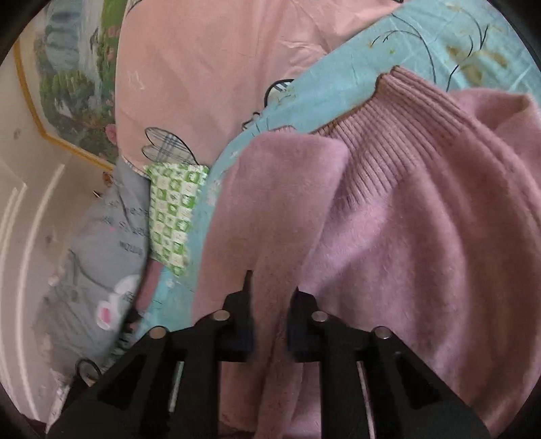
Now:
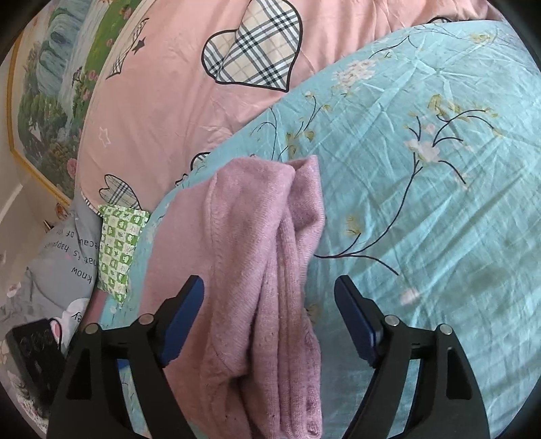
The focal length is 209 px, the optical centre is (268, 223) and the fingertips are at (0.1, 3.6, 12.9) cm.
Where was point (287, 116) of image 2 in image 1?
[432, 25]
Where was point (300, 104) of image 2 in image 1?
[446, 14]
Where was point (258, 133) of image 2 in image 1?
[386, 44]
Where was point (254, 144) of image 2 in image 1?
[386, 57]
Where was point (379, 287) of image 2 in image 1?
out of view
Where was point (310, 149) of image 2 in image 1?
[511, 80]
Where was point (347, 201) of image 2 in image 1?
out of view
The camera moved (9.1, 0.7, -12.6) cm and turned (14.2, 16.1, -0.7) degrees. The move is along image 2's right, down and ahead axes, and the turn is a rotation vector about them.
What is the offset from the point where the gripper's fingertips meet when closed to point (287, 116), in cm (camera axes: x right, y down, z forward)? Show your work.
Same point in image 1: (432, 25)
Lens distortion: too large to triangulate
Depth by eye: about 27.3 cm
Right of the camera: about 2.7 cm
Down from the camera: about -15.5 cm
From the fingertips = (right, down, depth) - fingertips = (2.7, -15.5, 27.3) - (0.1, 3.6, 12.9) = (2.6, -19.1, 14.4) cm
Between the fingers? no
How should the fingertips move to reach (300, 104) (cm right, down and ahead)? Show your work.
Same point in image 1: (446, 14)
Lens distortion: too large to triangulate
Depth by eye: about 26.2 cm
Right of the camera: about 4.5 cm
Down from the camera: about -16.9 cm
From the fingertips = (right, down, depth) - fingertips = (4.5, -16.9, 26.2) - (0.1, 3.6, 12.9) = (4.4, -20.5, 13.3) cm
Between the fingers? no
